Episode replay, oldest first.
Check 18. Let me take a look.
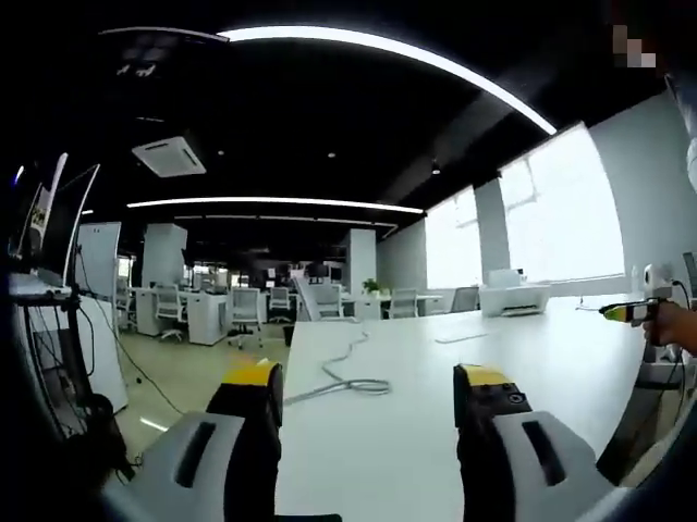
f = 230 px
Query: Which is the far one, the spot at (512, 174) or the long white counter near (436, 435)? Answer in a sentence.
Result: The more distant is the spot at (512, 174).
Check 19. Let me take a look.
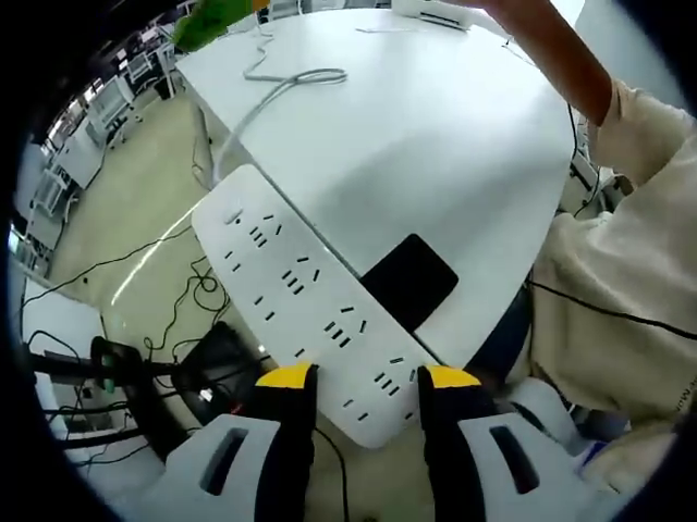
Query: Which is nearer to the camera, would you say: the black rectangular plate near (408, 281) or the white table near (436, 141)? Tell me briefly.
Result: The black rectangular plate, it seems.
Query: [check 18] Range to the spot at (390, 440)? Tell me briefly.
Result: Around 0.6 feet.
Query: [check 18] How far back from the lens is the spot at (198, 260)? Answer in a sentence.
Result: It's about 14.8 feet away.
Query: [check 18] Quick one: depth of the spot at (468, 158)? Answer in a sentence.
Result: Its depth is about 9.4 feet.
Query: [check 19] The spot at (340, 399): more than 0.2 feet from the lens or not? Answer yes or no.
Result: Yes.
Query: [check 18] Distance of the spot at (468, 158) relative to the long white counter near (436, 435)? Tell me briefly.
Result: About 11.4 feet.
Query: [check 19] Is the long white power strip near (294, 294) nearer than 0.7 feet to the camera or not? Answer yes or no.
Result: Yes.
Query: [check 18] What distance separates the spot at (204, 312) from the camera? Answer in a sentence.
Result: The camera is 8.6 feet from the spot at (204, 312).
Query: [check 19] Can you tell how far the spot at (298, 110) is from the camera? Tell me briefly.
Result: About 0.7 feet.
